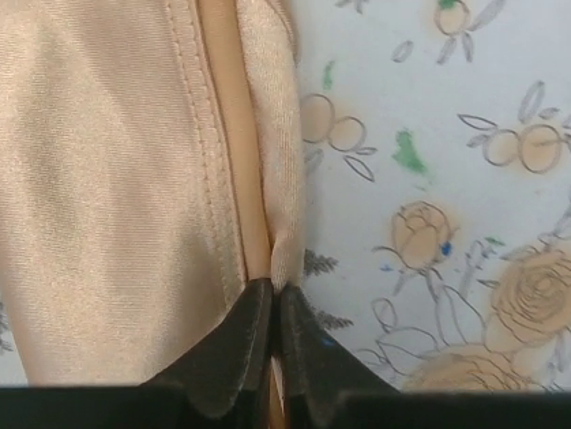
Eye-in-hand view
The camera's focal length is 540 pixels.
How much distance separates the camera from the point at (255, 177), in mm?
143 mm

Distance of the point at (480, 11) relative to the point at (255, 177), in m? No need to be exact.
0.07 m

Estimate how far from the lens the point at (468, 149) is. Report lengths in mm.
144 mm

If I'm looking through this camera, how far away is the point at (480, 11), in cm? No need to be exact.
14 cm

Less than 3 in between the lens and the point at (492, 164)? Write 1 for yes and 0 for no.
0

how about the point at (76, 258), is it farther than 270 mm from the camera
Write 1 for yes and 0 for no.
0

